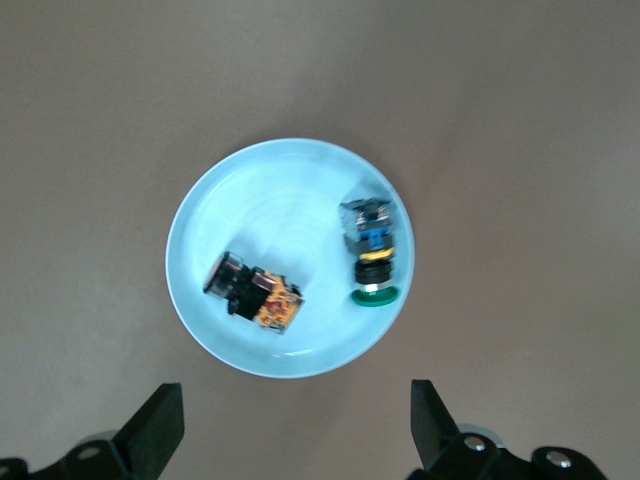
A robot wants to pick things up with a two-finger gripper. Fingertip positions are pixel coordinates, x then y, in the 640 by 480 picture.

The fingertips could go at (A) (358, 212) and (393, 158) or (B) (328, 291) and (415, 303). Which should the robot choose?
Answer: B

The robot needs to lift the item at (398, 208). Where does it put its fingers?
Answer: [[324, 275], [407, 323]]

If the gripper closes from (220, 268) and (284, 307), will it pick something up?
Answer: No

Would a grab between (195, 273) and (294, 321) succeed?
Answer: Yes

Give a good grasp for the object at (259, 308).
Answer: [[236, 320], [271, 255]]

